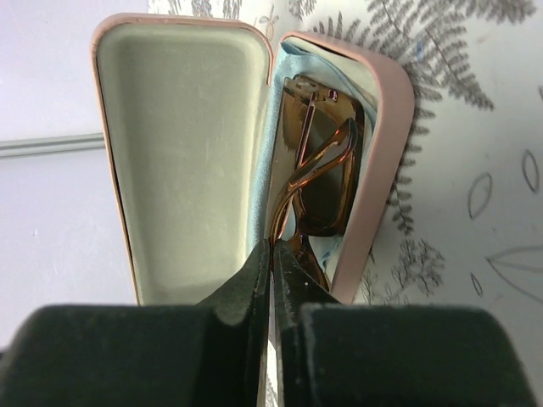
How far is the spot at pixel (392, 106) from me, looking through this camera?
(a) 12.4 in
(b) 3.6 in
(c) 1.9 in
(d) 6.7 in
(b) 3.6 in
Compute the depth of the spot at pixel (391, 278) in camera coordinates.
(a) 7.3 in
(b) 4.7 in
(b) 4.7 in
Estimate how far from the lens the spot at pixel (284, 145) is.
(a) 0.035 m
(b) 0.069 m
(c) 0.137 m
(c) 0.137 m
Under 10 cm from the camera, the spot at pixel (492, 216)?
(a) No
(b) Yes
(b) Yes
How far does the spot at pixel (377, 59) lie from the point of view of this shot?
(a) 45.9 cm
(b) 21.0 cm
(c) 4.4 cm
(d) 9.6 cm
(d) 9.6 cm
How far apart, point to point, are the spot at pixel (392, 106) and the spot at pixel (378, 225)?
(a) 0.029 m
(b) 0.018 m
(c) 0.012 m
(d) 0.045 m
(d) 0.045 m
